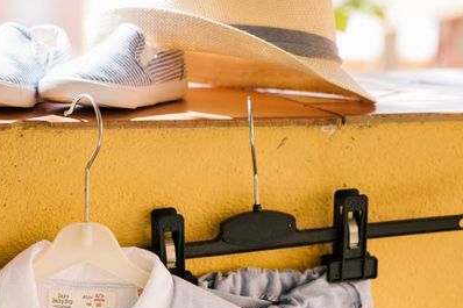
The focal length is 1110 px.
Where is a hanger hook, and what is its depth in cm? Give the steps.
Pixel: (95, 149)
Endpoints: (86, 93), (87, 222)
Size in the image = √((87 − 86)² + (222 − 93)²) = 129 px
Actual size ≈ 9.5 cm
Distance = focal length × actual size / size in the image = 1110 × 9.5 / 129 = 81.7 cm
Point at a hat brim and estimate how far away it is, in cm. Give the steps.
Pixel: (230, 54)
Endpoints: (100, 14), (372, 98)
Size in the image = √((372 − 100)² + (98 − 14)²) = 285 px
Actual size ≈ 23.5 cm
Distance = focal length × actual size / size in the image = 1110 × 23.5 / 285 = 91.5 cm
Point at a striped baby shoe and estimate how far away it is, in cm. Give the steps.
Pixel: (120, 73)
Endpoints: (40, 81), (184, 66)
Size in the image = √((184 − 40)² + (81 − 66)²) = 145 px
Actual size ≈ 11.4 cm
Distance = focal length × actual size / size in the image = 1110 × 11.4 / 145 = 87.3 cm
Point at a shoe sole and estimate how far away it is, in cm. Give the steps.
Pixel: (113, 93)
Endpoints: (40, 91), (184, 94)
Size in the image = √((184 − 40)² + (94 − 91)²) = 144 px
Actual size ≈ 11.1 cm
Distance = focal length × actual size / size in the image = 1110 × 11.1 / 144 = 85.6 cm
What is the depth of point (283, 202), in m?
0.895
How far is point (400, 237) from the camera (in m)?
0.929
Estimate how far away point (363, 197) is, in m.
0.880
